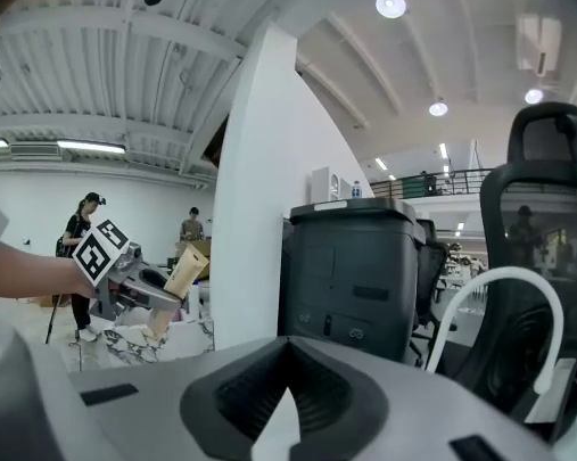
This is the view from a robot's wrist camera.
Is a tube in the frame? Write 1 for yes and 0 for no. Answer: 1
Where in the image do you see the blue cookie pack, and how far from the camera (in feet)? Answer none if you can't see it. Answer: none
